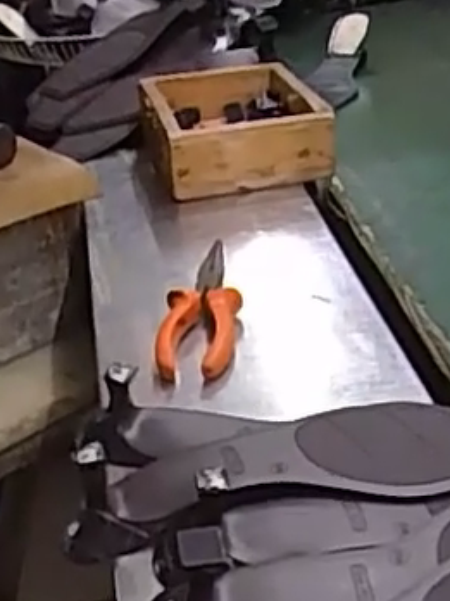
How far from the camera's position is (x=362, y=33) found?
1331mm

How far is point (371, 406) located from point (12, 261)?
400 millimetres

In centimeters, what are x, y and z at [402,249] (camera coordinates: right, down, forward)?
(14.4, -4.2, 83.2)

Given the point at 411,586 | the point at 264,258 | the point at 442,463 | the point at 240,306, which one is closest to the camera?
the point at 411,586

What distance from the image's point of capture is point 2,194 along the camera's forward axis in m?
0.883

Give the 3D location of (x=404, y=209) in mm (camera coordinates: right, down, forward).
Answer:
(158, -80, 905)

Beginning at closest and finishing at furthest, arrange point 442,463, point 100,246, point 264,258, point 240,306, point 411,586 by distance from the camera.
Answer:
1. point 411,586
2. point 442,463
3. point 240,306
4. point 264,258
5. point 100,246

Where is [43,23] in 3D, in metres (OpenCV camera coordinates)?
(-0.229, -0.350, 1.278)

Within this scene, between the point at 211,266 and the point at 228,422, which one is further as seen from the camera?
the point at 211,266

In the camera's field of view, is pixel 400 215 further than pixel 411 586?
Yes

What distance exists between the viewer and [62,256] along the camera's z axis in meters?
0.930

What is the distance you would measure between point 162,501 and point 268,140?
439 mm

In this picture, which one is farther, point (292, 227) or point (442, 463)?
point (292, 227)

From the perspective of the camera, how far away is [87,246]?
925mm

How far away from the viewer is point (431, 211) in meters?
0.892

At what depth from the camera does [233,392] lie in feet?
2.182

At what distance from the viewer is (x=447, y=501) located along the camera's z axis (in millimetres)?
531

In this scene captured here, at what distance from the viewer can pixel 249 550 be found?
0.510 m

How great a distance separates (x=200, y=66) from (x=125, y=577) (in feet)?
2.114

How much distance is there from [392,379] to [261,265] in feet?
0.632

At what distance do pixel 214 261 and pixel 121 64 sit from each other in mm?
475

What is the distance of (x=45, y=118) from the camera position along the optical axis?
1117mm

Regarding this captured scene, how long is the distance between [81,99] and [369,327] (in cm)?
52.9
